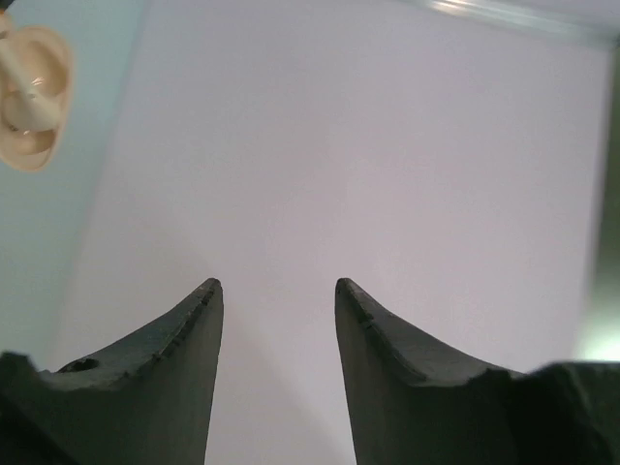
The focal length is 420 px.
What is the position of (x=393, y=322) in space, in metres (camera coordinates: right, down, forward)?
(0.019, 0.021, 0.100)

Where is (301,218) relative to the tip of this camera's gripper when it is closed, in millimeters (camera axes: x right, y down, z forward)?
(-5, -44, 628)

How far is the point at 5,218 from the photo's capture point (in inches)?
19.91

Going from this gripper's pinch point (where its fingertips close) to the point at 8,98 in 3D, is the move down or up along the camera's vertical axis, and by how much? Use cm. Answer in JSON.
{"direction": "up", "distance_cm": 6.3}

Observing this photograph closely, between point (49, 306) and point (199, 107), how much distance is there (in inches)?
17.50

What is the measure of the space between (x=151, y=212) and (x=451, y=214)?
56.1 centimetres

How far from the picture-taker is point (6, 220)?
0.51m

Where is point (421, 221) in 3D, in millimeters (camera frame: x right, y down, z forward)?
(208, -21, 803)

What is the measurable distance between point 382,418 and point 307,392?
70.5 centimetres

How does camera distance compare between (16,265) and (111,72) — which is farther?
(111,72)

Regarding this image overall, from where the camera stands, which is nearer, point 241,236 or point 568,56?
point 241,236

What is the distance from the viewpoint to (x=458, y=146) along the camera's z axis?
83.1 cm

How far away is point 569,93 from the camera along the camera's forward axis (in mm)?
876

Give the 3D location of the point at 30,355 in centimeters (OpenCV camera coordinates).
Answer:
(-45.7, 20.1, 64.3)

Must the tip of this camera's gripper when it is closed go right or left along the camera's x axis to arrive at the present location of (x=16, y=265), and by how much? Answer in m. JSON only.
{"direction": "left", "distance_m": 0.401}

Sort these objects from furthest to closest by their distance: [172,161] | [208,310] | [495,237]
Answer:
[495,237] > [172,161] > [208,310]

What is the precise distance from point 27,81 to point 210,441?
710 millimetres

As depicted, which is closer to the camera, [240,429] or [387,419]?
[387,419]

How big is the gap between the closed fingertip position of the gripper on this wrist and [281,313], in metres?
0.61

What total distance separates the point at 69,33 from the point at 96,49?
0.08m

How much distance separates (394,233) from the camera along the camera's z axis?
79.3 cm

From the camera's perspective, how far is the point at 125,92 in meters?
0.76

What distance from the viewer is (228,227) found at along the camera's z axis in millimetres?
757

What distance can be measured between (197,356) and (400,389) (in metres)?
0.05

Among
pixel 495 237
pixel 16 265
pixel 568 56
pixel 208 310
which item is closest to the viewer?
pixel 208 310

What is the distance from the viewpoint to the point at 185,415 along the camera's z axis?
0.09 metres

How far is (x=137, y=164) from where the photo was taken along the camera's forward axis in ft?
2.46
